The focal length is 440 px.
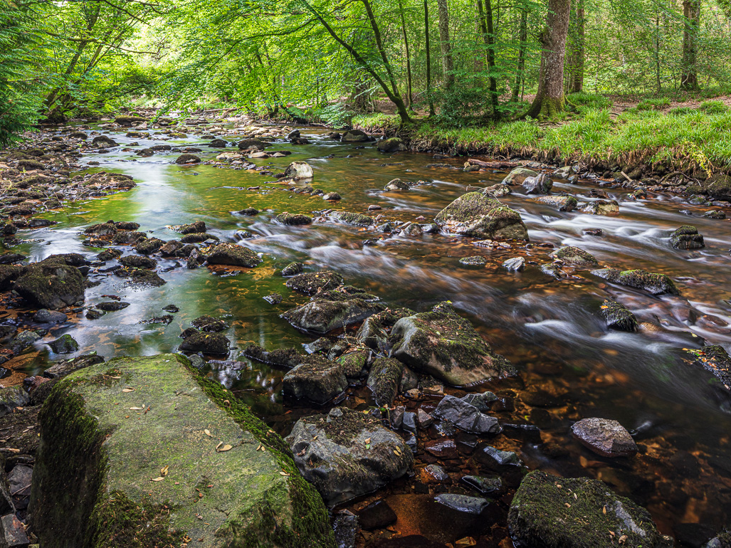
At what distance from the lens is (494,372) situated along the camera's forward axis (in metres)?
4.27

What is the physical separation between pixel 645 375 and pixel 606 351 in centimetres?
47

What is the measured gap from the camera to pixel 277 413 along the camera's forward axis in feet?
12.2

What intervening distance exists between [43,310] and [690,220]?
11438mm

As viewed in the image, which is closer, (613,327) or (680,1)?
(613,327)

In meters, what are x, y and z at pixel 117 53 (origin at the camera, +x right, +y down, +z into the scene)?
(-5.84, -5.21, 10.21)

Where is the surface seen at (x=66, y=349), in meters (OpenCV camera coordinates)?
(-3.20, 0.80, 4.62)

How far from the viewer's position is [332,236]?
879cm

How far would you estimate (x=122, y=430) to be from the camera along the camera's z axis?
222 centimetres

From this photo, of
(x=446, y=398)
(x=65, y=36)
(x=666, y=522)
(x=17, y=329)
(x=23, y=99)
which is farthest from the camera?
(x=65, y=36)

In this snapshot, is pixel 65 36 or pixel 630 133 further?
pixel 630 133

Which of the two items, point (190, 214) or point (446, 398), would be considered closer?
point (446, 398)

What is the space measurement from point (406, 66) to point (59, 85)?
1953 cm

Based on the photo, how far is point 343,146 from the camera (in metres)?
20.9

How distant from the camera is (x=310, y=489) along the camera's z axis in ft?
7.49

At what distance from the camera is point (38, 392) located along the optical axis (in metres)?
3.67

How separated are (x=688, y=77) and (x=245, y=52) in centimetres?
1802

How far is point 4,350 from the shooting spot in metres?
4.54

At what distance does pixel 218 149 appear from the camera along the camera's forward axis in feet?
68.4

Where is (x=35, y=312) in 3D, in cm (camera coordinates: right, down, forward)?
(-413, 48, 539)

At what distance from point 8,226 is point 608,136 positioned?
15.3 m

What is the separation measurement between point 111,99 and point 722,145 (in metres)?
15.4

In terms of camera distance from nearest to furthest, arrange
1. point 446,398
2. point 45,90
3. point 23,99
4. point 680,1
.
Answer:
point 446,398
point 23,99
point 45,90
point 680,1
